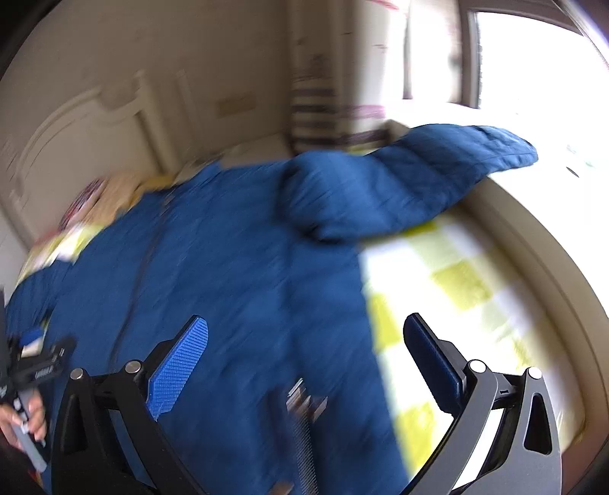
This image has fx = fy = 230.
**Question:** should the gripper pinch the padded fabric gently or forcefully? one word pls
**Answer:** Gently

**Question:** Is the jacket at [213, 273] nearer to the point the photo was taken from than the yellow-and-white checked sheet at [456, 281]?
**Answer:** No

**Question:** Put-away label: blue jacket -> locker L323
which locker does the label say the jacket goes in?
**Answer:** The label says it goes in locker L323.

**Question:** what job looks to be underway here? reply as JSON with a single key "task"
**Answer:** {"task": "folding a garment"}

**Question:** depth from camera for point [265, 97]
(Unit: centimetres) A rough figure will do. Spell it out.
**Answer:** Eighty-eight centimetres

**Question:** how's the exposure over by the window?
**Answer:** blown out, very bright

